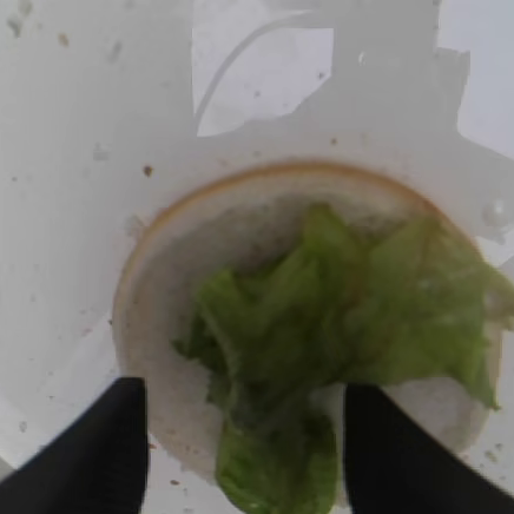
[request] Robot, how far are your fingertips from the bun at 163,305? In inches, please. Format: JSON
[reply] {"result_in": 1.5}
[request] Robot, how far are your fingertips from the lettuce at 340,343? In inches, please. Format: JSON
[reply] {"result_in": 1.0}
